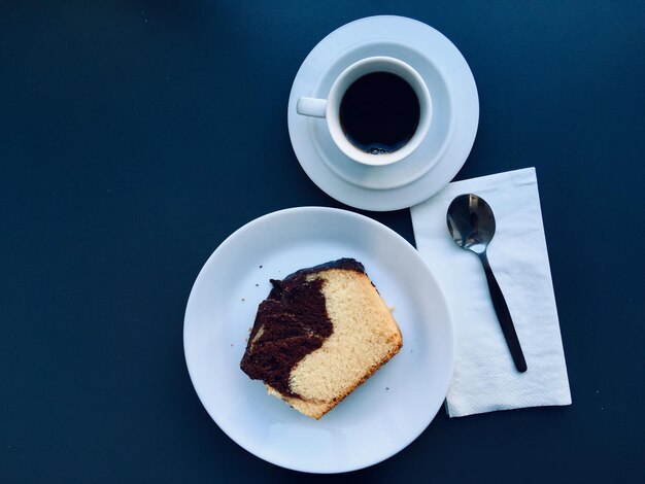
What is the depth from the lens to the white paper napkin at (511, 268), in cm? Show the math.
Opposite edges: (471, 178), (507, 410)
Physical size across the line of sight ~ 16.0 cm
Size in the image = sqrt((507 - 471)**2 + (410 - 178)**2) = 235 px
Focal length ~ 550 px
Depth = focal length * physical size / size in the image = 550 * 16.0 / 235 = 37.4 cm
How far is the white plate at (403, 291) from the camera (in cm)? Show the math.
Opposite edges: (183, 340), (453, 340)
Physical size across the line of sight ~ 18.2 cm
Size in the image = 453 - 183 = 270 px
Depth = focal length * physical size / size in the image = 550 * 18.2 / 270 = 37.1 cm
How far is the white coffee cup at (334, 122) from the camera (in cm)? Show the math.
Opposite edges: (333, 140), (424, 81)
Physical size across the line of sight ~ 6.6 cm
Size in the image = sqrt((424 - 333)**2 + (140 - 81)**2) = 108 px
Depth = focal length * physical size / size in the image = 550 * 6.6 / 108 = 33.6 cm
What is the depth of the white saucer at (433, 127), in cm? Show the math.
Opposite edges: (383, 15), (383, 211)
Physical size across the line of sight ~ 12.7 cm
Size in the image = 211 - 15 = 196 px
Depth = focal length * physical size / size in the image = 550 * 12.7 / 196 = 35.6 cm
